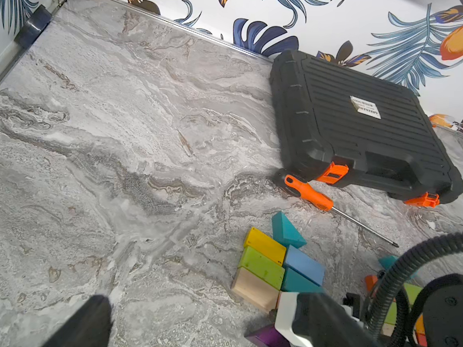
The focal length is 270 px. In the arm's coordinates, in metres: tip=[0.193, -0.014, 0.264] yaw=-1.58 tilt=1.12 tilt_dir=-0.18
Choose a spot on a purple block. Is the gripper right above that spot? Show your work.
Purple block: pixel (264, 337)
Spot straight below the gripper: (135, 346)
Offset right in the picture ~ 0.149 m
Offset up in the picture ~ 0.009 m
Picture right, in the arm's axes = (cos(yaw), sin(yaw)) = (cos(-1.58), sin(-1.58)) = (-0.009, -1.000)
Picture up, in the arm's axes = (-sin(yaw), cos(yaw)) = (1.000, -0.009)
Move = offset right * picture right + offset up * picture up = 0.149 * (-0.009, -1.000) + 0.009 * (1.000, -0.009) = (0.008, -0.149) m
Goal = tip + move = (0.193, -0.014) + (0.008, -0.149) = (0.201, -0.163) m
Length of the move = sqrt(0.008**2 + (-0.149)**2) = 0.149 m
Lined up (within 0.02 m)? 0.149 >= 0.02, so no
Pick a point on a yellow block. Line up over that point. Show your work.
Yellow block: pixel (259, 240)
Spot straight below the gripper: (135, 346)
Offset right in the picture ~ 0.155 m
Offset up in the picture ~ 0.123 m
Picture right, in the arm's axes = (cos(yaw), sin(yaw)) = (cos(-1.58), sin(-1.58)) = (-0.009, -1.000)
Picture up, in the arm's axes = (-sin(yaw), cos(yaw)) = (1.000, -0.009)
Move = offset right * picture right + offset up * picture up = 0.155 * (-0.009, -1.000) + 0.123 * (1.000, -0.009) = (0.122, -0.156) m
Goal = tip + move = (0.193, -0.014) + (0.122, -0.156) = (0.315, -0.170) m
Length of the move = sqrt(0.122**2 + (-0.156)**2) = 0.198 m
Lined up already (within 0.02 m)? 0.198 >= 0.02, so no
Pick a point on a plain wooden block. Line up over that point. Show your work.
Plain wooden block: pixel (248, 285)
Spot straight below the gripper: (135, 346)
Offset right in the picture ~ 0.132 m
Offset up in the picture ~ 0.063 m
Picture right, in the arm's axes = (cos(yaw), sin(yaw)) = (cos(-1.58), sin(-1.58)) = (-0.009, -1.000)
Picture up, in the arm's axes = (-sin(yaw), cos(yaw)) = (1.000, -0.009)
Move = offset right * picture right + offset up * picture up = 0.132 * (-0.009, -1.000) + 0.063 * (1.000, -0.009) = (0.062, -0.133) m
Goal = tip + move = (0.193, -0.014) + (0.062, -0.133) = (0.255, -0.147) m
Length of the move = sqrt(0.062**2 + (-0.133)**2) = 0.147 m
Lined up already (within 0.02 m)? 0.147 >= 0.02, so no
